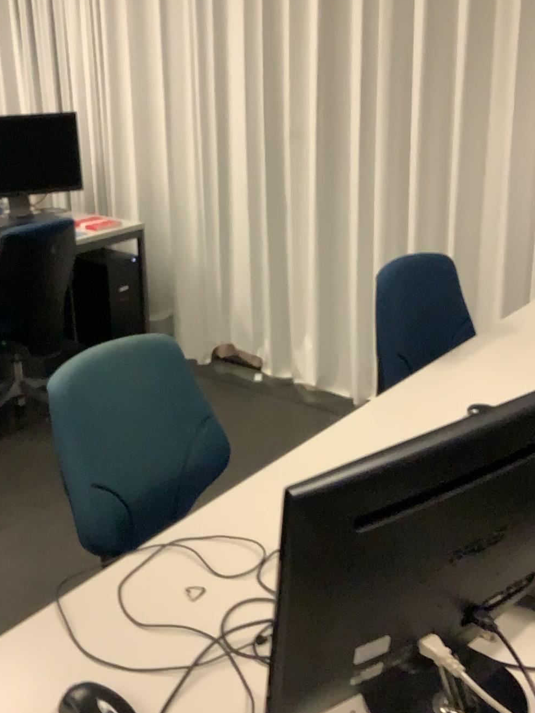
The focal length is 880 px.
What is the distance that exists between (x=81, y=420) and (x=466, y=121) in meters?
2.07

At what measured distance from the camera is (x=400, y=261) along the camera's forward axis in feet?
7.69

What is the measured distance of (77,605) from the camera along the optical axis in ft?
4.23

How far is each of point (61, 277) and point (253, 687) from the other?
255 centimetres

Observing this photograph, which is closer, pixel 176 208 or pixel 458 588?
pixel 458 588

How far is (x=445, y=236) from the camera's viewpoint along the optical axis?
3.30m

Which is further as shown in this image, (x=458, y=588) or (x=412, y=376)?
(x=412, y=376)

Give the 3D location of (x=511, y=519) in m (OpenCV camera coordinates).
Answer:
(0.29, 0.19, 1.07)

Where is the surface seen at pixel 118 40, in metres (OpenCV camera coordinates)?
(-0.70, -1.49, 4.03)

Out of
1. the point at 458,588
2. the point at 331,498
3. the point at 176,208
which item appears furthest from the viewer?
the point at 176,208

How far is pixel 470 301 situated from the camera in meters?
3.35

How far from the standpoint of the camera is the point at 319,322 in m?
3.80

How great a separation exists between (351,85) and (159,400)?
199 cm

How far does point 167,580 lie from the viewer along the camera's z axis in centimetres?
136

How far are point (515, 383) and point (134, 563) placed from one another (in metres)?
1.06

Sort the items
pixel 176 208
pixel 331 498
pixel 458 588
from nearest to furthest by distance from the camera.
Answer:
pixel 331 498
pixel 458 588
pixel 176 208

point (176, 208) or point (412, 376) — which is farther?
point (176, 208)

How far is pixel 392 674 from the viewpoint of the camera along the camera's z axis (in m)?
1.11

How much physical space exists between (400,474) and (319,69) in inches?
110

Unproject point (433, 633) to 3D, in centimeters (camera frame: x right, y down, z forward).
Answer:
(19, 31, 103)

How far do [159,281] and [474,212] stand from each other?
170 centimetres

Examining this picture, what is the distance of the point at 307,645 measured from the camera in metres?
0.91

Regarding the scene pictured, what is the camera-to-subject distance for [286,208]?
3723mm
